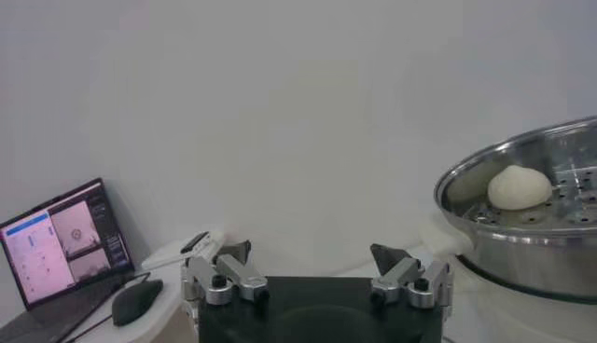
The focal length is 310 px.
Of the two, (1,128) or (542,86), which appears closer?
(542,86)

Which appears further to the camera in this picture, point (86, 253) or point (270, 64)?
point (86, 253)

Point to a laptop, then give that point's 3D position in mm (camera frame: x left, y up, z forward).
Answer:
(59, 247), at (629, -195, 793)

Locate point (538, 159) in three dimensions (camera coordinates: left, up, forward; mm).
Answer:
(-357, 19, 454)

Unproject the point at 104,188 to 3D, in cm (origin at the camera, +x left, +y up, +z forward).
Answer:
(49.1, -4.0, 76.7)

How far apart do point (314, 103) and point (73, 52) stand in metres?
0.585

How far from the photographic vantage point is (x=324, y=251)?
2.437ft

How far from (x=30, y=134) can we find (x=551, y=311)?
1.075 meters

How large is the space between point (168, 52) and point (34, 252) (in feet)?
2.117

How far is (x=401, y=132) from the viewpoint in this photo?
2.156 ft

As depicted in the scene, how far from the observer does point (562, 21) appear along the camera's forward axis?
0.564m

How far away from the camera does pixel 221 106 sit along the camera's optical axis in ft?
2.286

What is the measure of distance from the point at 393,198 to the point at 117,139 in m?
0.677

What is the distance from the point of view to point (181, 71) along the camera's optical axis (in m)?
0.691

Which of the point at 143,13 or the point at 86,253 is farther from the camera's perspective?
the point at 86,253

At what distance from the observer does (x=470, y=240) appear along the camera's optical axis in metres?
0.336

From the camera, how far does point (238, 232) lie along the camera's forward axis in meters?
0.761

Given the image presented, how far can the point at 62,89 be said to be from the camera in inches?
29.11
